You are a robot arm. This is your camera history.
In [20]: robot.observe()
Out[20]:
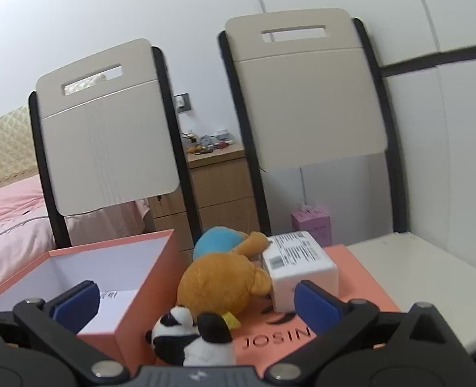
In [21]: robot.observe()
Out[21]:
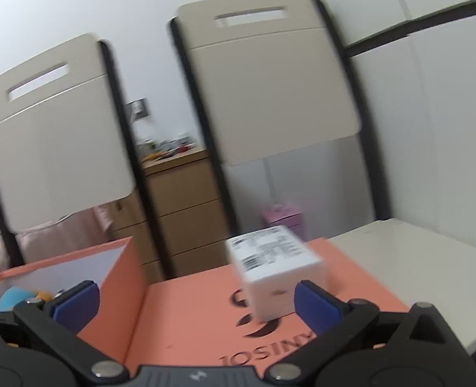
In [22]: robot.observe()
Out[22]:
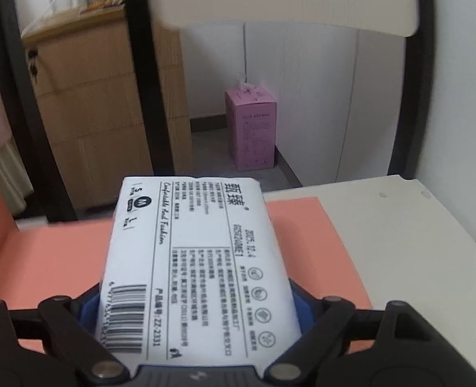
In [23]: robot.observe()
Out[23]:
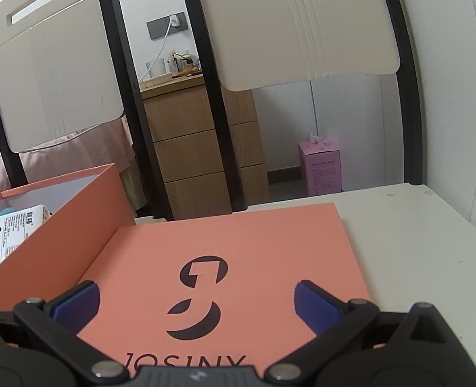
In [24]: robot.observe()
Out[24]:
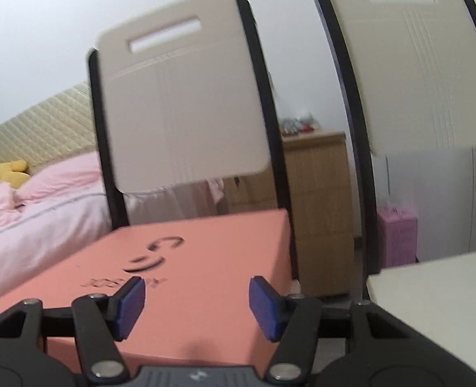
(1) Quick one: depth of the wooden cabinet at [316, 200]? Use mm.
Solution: around 922 millimetres
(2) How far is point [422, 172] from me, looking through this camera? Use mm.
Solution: around 907 millimetres
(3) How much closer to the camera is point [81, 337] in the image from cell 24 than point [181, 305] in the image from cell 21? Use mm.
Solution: 316 millimetres
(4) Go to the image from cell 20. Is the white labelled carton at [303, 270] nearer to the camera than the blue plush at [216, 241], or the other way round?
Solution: the white labelled carton
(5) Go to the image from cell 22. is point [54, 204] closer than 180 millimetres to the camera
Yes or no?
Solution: no
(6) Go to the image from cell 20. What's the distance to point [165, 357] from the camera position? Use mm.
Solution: around 264 millimetres
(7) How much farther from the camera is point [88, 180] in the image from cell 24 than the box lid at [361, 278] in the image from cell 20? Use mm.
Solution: 521 millimetres
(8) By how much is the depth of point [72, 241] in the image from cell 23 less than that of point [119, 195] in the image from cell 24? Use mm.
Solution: 239 millimetres
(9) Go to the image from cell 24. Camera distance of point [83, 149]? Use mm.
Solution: around 1301 millimetres
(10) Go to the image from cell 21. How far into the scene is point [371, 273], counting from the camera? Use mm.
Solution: around 400 millimetres
